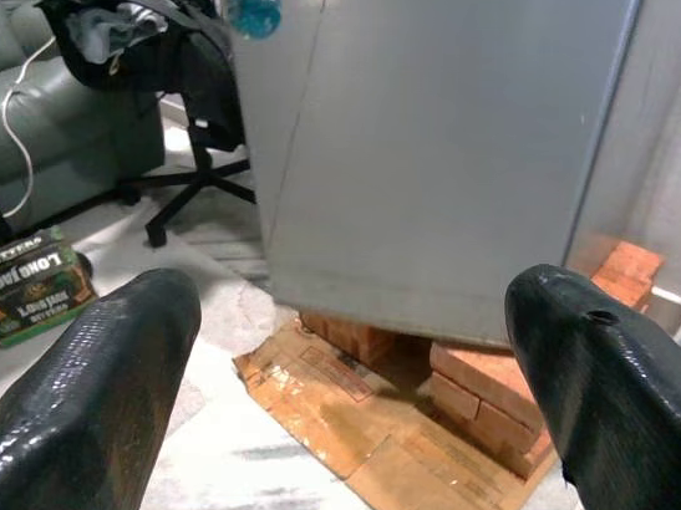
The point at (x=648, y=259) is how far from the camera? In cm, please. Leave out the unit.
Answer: 99.1
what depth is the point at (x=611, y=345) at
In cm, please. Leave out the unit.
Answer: 7.2
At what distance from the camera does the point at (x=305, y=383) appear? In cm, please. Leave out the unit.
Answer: 103.2
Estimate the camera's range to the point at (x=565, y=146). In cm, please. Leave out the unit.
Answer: 59.8
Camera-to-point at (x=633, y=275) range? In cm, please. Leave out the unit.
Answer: 96.2
